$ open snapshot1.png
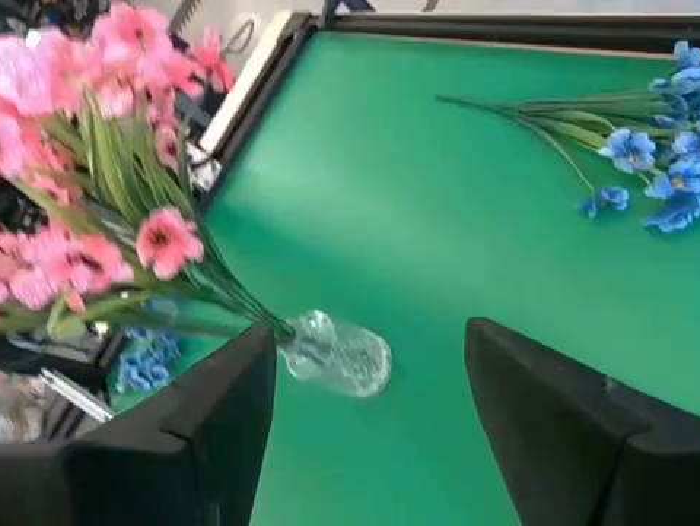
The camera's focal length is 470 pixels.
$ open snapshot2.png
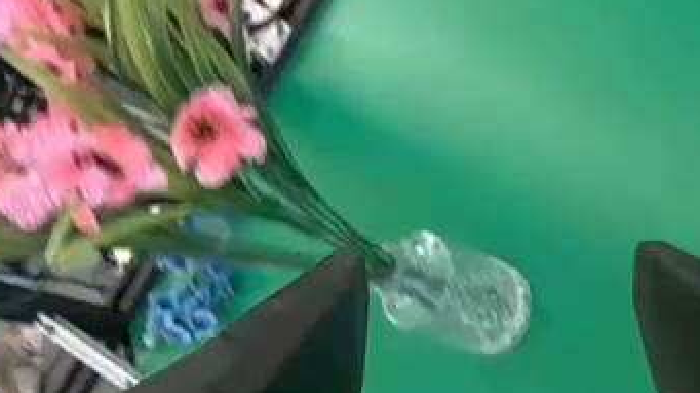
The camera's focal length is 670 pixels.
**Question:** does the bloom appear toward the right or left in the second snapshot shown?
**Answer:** left

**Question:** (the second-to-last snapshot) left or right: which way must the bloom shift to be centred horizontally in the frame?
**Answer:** right

